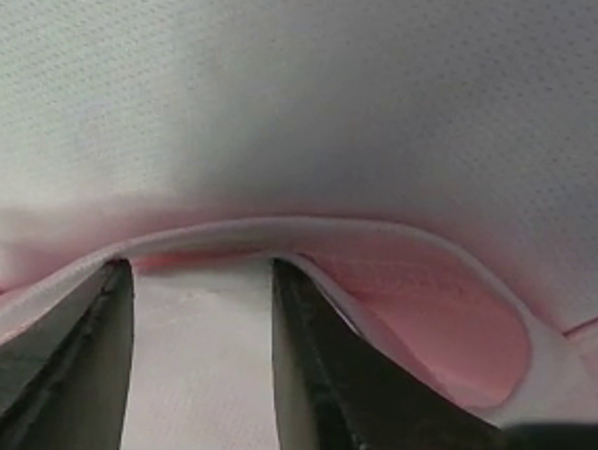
Input: what is distance of the surface at (201, 78) to the camera
A rough figure will do. Reply in plain English.
Output: The depth is 112mm.
Input: Which would the camera see as farther away: the surface at (343, 218) or the surface at (542, 160)? Reply in plain English.
Output: Probably the surface at (343, 218).
Input: Of the two, the surface at (147, 271) and the surface at (97, 53), which one is farther back? Reply in plain English.
Output: I think the surface at (147, 271).
Input: How far apart are the surface at (542, 160) and the surface at (343, 218) in real space, point to point? A rough figure will do. Reply in plain English.
Output: I'd say 33mm.
Input: How far does the surface at (343, 172) lie from the point of view of this shot? A rough figure will do. Reply in plain English.
Output: Around 122mm.
Input: What's the camera's distance to the surface at (408, 258)? A rough figure will do. Reply in plain English.
Output: Close to 131mm.
Input: Compute the norm of the vector from the surface at (343, 172) to the surface at (97, 53). A rough figure will do. Reply in plain English.
Output: Looks like 40mm.
Input: How far is the surface at (201, 78) to the surface at (408, 258)? A rough figure will do. Reply in plain English.
Output: Roughly 44mm in a straight line.
